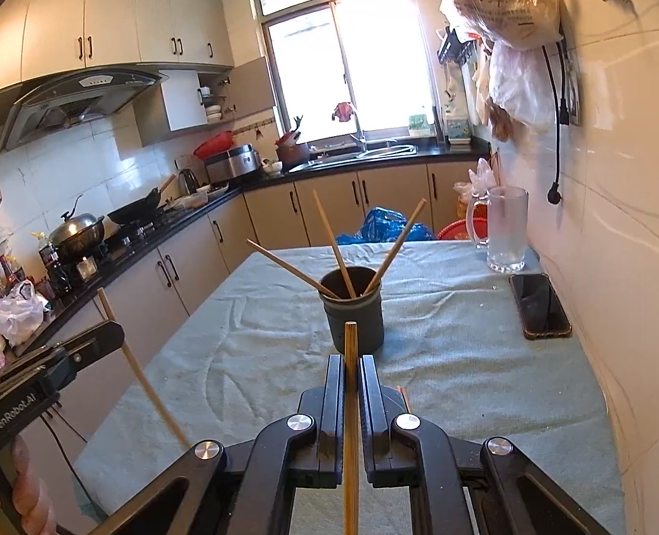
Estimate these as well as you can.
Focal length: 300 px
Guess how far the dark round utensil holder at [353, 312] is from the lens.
0.355m
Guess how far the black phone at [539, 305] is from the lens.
0.376m
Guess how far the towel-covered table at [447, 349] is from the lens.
0.367m
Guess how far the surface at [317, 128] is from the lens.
2.050m
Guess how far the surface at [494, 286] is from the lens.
0.457m
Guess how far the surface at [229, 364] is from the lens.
0.428m
